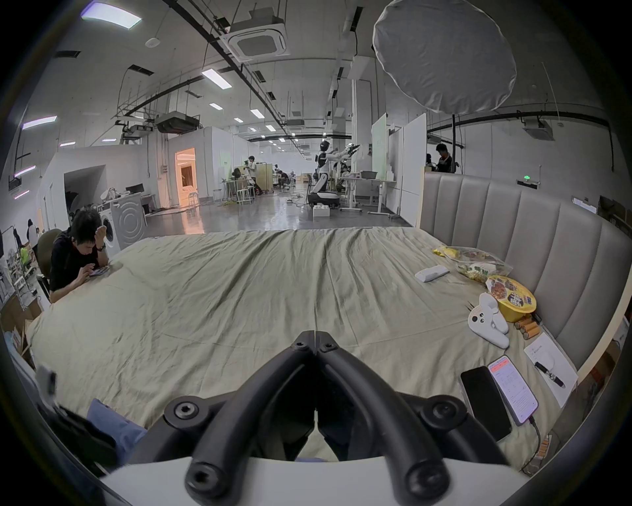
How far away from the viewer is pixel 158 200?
17.107 ft

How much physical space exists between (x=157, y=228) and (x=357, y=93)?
22.466ft

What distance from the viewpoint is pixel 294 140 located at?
614.7cm

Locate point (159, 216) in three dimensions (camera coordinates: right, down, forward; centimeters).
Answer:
(-517.3, -122.5, 467.7)

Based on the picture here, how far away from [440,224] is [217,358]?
1.031 m

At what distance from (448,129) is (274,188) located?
26.297 feet

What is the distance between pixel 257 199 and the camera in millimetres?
5756

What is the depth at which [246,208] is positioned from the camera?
15.333 feet

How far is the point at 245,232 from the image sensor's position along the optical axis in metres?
0.985

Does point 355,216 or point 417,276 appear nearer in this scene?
point 417,276

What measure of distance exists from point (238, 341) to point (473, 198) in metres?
0.922

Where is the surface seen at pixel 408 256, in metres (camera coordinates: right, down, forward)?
(0.362, 0.013, 0.682)

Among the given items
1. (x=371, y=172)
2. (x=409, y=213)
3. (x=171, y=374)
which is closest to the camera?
(x=171, y=374)

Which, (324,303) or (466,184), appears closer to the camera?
(324,303)

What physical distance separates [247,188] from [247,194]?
23.1 cm

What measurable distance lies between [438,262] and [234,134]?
831.6 cm

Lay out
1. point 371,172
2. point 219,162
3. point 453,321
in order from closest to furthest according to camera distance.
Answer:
point 453,321 < point 371,172 < point 219,162

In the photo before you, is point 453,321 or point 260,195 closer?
point 453,321

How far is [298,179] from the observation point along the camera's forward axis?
6.385 metres

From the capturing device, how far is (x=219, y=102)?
486.7 cm

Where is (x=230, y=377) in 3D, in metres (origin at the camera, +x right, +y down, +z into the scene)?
(-0.146, 0.212, 0.253)

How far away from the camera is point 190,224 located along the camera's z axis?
3552 mm

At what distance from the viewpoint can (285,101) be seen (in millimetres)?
5760
